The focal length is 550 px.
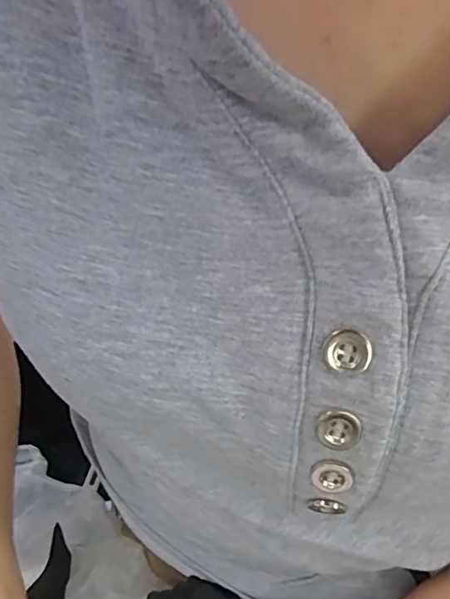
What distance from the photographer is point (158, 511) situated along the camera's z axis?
32.3 centimetres

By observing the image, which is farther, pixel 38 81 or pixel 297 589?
pixel 297 589

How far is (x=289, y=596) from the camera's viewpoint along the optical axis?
12.18 inches

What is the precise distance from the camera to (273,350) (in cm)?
15.1

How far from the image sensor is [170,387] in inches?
6.25

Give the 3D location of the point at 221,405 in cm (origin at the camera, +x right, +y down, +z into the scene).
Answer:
(-0.1, 3.2, 15.8)

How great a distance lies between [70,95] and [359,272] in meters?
0.09

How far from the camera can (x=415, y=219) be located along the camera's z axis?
0.449ft

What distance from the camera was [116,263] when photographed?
0.15 metres

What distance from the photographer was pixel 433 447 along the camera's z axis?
0.471ft

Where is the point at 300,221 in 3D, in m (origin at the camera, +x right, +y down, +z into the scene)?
(0.019, -0.018, 0.143)

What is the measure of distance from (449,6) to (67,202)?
0.335ft

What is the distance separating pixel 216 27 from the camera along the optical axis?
12.7 centimetres

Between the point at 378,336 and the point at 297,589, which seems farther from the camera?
the point at 297,589

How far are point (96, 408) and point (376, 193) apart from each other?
0.339 feet

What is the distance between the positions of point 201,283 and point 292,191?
0.03 m

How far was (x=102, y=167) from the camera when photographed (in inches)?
6.14

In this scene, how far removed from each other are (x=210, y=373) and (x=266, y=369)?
0.02 metres

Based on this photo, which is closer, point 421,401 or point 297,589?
point 421,401

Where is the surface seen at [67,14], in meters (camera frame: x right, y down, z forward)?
(-0.041, -0.071, 0.156)

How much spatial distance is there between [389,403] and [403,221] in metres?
0.04
